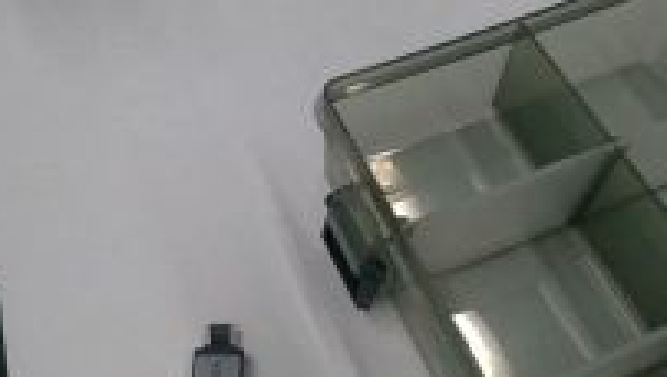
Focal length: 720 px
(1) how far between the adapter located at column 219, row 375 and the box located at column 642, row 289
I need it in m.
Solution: about 0.120 m
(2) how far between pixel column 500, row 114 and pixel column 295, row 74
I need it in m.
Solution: about 0.072 m
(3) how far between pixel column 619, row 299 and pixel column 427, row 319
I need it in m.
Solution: about 0.073 m
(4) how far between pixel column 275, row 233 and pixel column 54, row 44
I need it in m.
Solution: about 0.118 m
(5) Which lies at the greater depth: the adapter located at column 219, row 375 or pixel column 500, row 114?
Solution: pixel column 500, row 114
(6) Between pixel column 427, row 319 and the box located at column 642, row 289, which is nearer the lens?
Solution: pixel column 427, row 319
